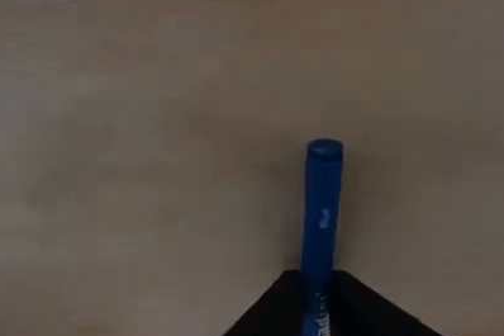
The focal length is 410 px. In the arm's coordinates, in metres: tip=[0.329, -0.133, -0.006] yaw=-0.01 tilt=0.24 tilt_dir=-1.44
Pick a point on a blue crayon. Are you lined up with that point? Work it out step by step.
Blue crayon: pixel (319, 230)
Where the gripper would land: (317, 270)
Error right in the image ≈ -0.001 m
Error up in the image ≈ 0.022 m
Image right, in the arm's axes = (cos(yaw), sin(yaw)) = (cos(-0.01), sin(-0.01)) = (1.000, -0.010)
Image up, in the arm's axes = (-sin(yaw), cos(yaw)) = (0.010, 1.000)
Move = error right · image right + error up · image up = -0.001 · (1.000, -0.010) + 0.022 · (0.010, 1.000) = (-0.001, 0.022) m
Target = tip + move = (0.329, -0.133) + (-0.001, 0.022) = (0.328, -0.111) m
Length of the move = √((-0.001)² + 0.022²) = 0.022 m
Lined up (within 0.02 m)? 0.022 ≥ 0.02, so no
